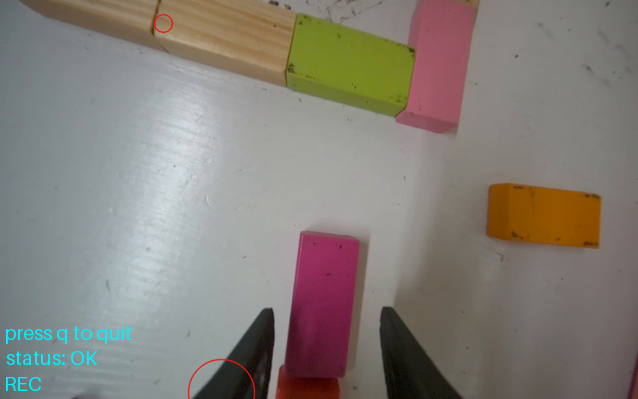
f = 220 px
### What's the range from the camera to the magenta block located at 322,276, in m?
0.106

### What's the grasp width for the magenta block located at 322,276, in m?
0.029

